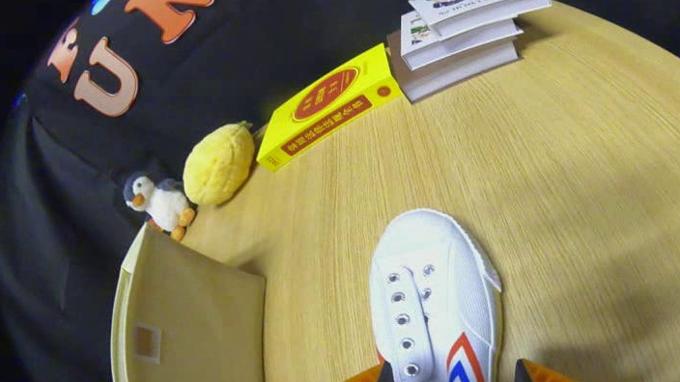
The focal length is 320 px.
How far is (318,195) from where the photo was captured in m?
0.411

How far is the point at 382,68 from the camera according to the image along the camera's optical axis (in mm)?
460

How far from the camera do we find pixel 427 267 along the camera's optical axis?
0.187 m

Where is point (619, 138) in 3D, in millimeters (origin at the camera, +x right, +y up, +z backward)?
(220, 63, -184)

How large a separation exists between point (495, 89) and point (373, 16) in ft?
1.465

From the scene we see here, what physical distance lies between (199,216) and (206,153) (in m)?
0.252

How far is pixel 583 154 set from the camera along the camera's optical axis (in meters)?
0.200

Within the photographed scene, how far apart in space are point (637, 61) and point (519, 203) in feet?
0.871

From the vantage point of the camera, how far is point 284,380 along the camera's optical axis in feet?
0.887

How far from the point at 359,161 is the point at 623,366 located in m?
0.361

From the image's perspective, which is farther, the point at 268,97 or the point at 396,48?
the point at 268,97

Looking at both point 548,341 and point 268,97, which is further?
point 268,97

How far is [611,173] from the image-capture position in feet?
0.570

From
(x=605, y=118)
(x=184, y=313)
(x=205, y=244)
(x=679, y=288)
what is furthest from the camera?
(x=205, y=244)

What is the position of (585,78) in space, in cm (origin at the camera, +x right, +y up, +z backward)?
(24.2, 15.6, -24.7)

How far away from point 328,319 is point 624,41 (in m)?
0.514

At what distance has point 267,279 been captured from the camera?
1.262 ft

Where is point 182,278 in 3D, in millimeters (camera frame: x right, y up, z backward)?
(-176, -92, -297)

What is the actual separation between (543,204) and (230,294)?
334 mm

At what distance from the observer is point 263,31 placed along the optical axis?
665 millimetres

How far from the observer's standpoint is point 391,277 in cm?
19.7

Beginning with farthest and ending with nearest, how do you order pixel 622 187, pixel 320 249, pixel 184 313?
pixel 320 249
pixel 184 313
pixel 622 187
